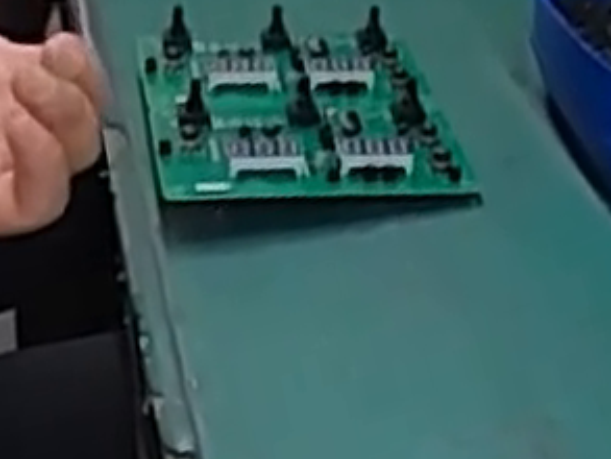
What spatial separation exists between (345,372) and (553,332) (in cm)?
9.9

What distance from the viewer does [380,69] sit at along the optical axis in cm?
87.6

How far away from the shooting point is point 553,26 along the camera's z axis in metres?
0.820

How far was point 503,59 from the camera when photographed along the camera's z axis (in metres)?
0.915

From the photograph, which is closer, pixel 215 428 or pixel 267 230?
pixel 215 428

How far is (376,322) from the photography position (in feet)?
2.268

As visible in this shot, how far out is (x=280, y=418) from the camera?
25.13 inches

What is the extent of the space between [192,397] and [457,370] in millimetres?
117

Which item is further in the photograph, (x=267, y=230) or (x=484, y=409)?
(x=267, y=230)

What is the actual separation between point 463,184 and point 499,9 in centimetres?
23.0

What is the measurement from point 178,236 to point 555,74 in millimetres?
225

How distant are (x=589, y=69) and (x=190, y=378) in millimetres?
276

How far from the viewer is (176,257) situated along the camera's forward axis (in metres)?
0.741

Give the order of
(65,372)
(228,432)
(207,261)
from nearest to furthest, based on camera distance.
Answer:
(228,432)
(207,261)
(65,372)

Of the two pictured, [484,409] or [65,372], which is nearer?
[484,409]

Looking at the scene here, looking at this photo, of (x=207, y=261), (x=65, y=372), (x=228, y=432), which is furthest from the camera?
(x=65, y=372)

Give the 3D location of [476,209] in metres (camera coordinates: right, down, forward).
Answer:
(0.089, -0.010, 0.772)

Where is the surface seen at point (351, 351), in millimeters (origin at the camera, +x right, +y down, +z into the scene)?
(21, 55, 672)

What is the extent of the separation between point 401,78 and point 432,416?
0.929ft

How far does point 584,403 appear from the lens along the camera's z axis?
64.2cm

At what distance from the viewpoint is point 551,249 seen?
741 millimetres

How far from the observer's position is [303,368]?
0.662 meters

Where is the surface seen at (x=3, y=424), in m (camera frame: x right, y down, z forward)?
(-0.165, 0.106, 0.828)
